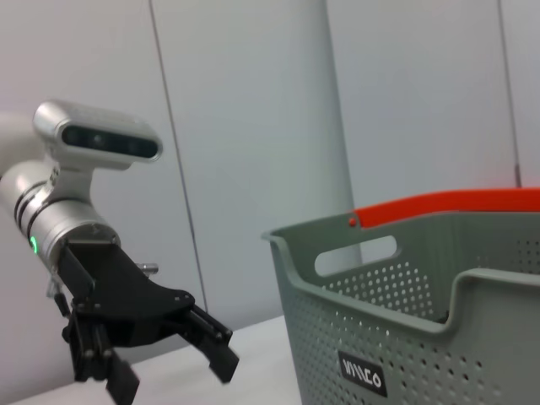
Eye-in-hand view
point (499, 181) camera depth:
22.0 in
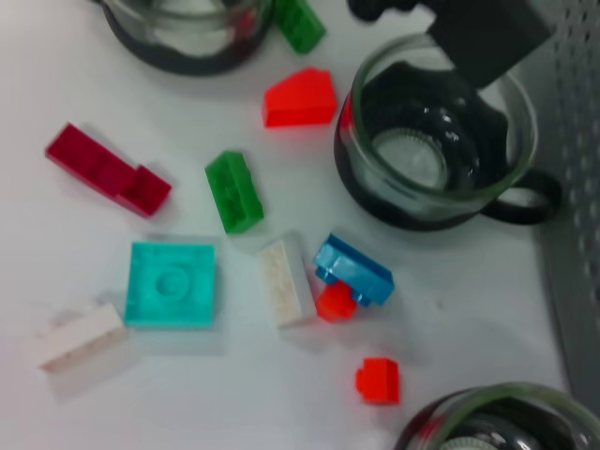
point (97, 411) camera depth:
8.4 in
